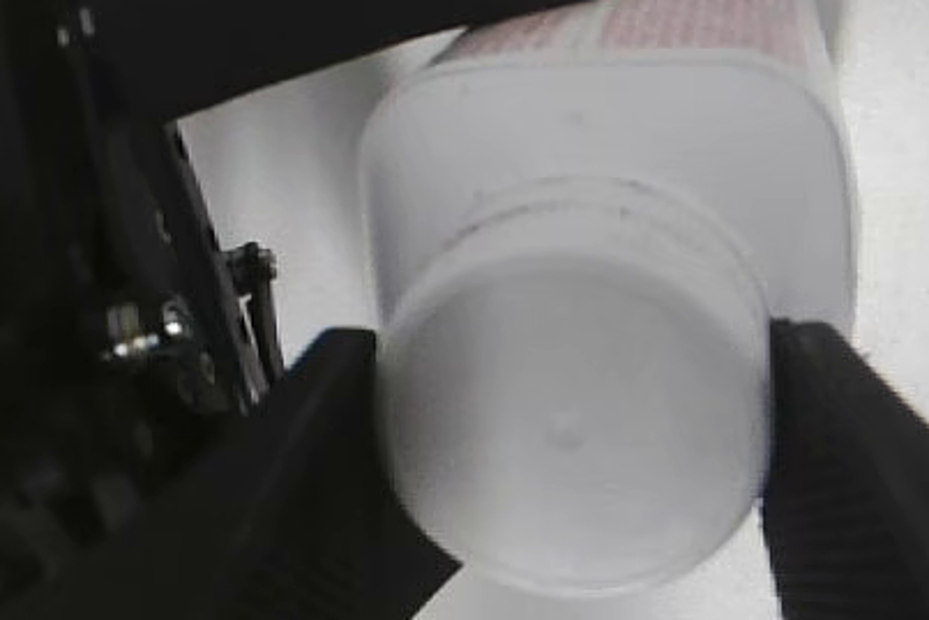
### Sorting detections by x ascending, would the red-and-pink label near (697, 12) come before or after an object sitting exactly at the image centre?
After.

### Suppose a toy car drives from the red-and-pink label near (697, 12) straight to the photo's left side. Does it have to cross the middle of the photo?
Yes.

